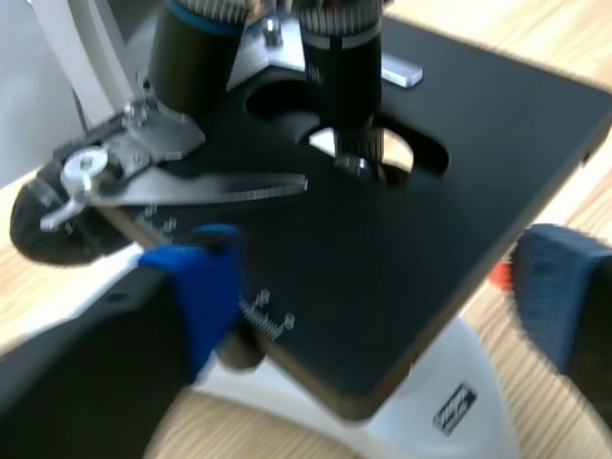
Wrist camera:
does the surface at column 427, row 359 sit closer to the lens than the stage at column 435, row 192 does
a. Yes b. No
b. No
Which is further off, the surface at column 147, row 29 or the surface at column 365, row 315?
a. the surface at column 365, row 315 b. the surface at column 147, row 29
b. the surface at column 147, row 29
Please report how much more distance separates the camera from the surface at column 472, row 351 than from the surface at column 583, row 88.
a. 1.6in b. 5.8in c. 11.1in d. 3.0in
d. 3.0in
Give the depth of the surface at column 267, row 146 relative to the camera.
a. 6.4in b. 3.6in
a. 6.4in
